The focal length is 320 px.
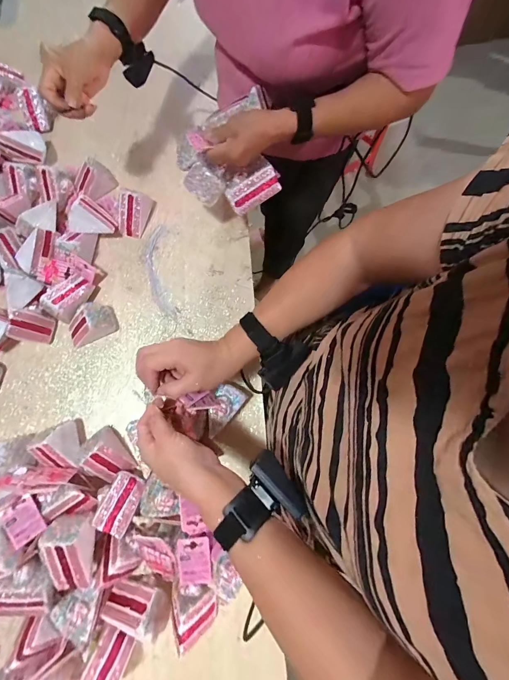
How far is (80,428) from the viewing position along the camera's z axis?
559 mm

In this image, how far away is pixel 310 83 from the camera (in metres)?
0.473

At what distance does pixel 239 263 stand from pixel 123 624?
0.594 metres

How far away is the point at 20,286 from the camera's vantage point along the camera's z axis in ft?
1.690

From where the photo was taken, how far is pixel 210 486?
34.9 cm

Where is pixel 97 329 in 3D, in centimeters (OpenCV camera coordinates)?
(-28.3, -2.1, 53.5)

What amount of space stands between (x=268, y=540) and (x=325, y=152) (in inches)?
24.40

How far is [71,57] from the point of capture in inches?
15.16

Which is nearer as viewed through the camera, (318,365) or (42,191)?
(318,365)

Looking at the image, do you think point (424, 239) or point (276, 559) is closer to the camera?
point (424, 239)

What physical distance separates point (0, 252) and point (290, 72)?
1.930ft

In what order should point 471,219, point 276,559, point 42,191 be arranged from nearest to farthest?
point 471,219, point 276,559, point 42,191

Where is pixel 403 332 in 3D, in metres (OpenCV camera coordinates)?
(0.099, -0.008, 0.240)

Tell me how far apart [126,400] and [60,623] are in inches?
12.24

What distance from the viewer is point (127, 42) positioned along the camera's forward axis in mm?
430

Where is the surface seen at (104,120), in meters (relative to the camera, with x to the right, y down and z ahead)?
(-0.344, -0.499, 0.639)

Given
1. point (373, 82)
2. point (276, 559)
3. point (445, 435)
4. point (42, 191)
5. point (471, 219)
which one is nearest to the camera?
point (445, 435)

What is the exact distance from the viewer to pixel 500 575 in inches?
6.88

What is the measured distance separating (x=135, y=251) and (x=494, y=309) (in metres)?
0.591

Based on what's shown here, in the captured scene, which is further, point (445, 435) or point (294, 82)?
point (294, 82)

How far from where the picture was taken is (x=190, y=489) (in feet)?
1.129

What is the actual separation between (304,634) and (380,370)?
0.227m

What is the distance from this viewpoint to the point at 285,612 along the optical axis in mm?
304
